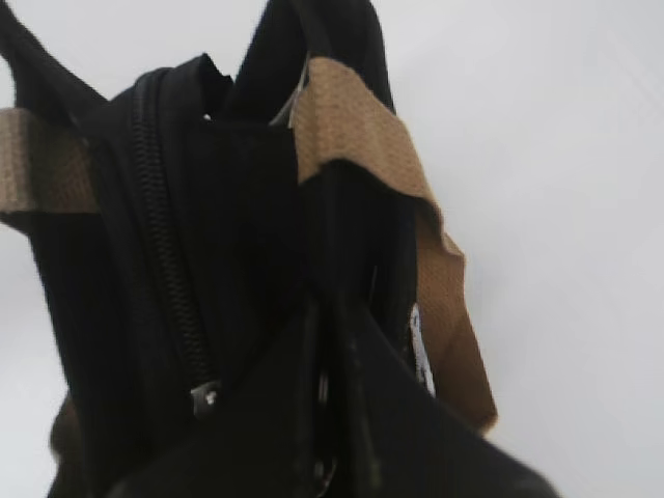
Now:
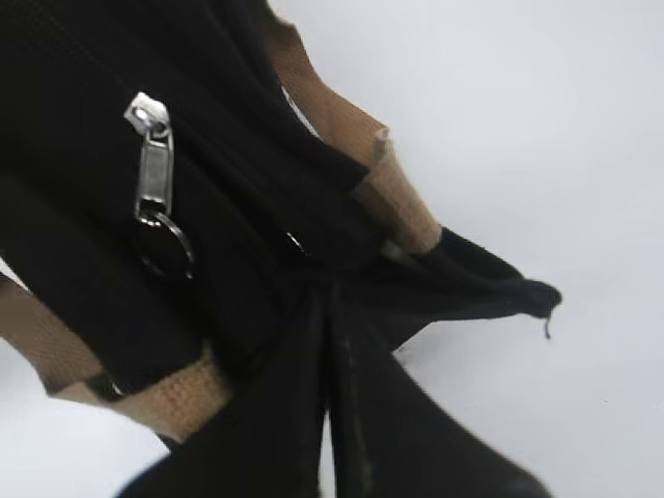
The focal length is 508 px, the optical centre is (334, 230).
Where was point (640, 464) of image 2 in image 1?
[520, 328]
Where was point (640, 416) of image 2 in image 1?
[509, 286]
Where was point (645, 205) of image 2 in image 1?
[468, 95]
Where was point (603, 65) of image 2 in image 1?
out of view
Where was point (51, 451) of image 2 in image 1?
out of view
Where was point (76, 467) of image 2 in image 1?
out of view
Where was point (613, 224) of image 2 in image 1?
[443, 119]
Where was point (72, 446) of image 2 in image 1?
out of view
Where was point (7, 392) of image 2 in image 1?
out of view
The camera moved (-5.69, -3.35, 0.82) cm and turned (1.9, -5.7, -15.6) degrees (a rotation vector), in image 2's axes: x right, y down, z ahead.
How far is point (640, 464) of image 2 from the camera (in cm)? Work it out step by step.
In image 1: (520, 328)
Lens distortion: small
With the camera's turn undone = (520, 328) rotated by (-1.9, 5.7, 15.6) degrees = (543, 406)
Disparity in x = 543 - 640 = -97 px
Pixels from centre = 543 - 334 = 209 px
Depth = (focal length × move right - pixels from centre × move ahead) / disparity = (508 × (-5.69) - 209 × 0.82) / (-97) = (-2890.52 - 171.38) / (-97) = -3061.9 / (-97) = 31.6 cm
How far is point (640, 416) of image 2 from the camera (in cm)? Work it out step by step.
In image 1: (509, 286)
Lens distortion: small
With the camera's turn undone = (509, 286) rotated by (-1.9, 5.7, 15.6) degrees = (543, 360)
Disparity in x = 543 - 640 = -97 px
Pixels from centre = 543 - 334 = 209 px
Depth = (focal length × move right - pixels from centre × move ahead) / disparity = (508 × (-5.69) - 209 × 0.82) / (-97) = (-2890.52 - 171.38) / (-97) = -3061.9 / (-97) = 31.6 cm
